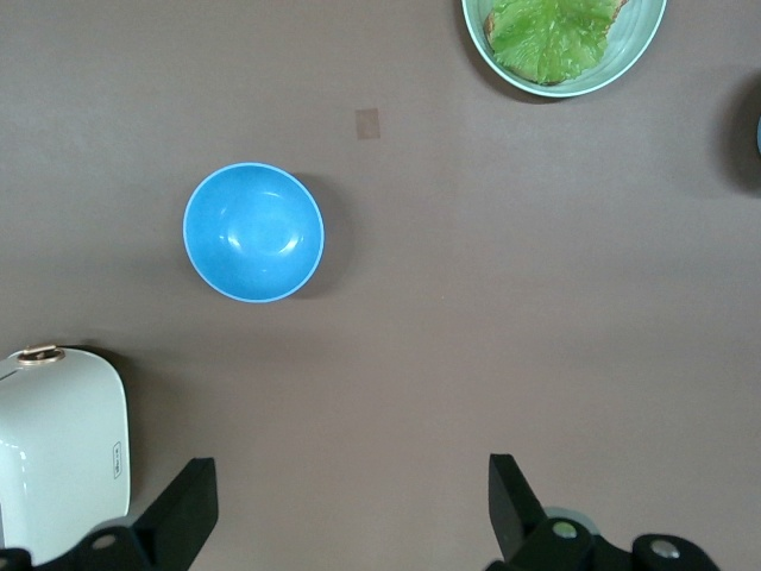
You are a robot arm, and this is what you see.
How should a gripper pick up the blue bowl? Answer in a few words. Pinch it by the rim.
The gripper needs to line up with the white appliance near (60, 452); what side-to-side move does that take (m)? I'd say 0.285 m left.
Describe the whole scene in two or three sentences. A camera looks down at a greyish-brown surface with an empty blue bowl on it and a pale green dish holding lettuce at the top edge. A glossy white appliance with a metallic knob or lever sits at the lower left. Two black gripper fingers reach in from the bottom of the view.
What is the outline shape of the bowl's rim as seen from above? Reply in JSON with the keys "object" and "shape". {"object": "bowl rim", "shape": "circle"}
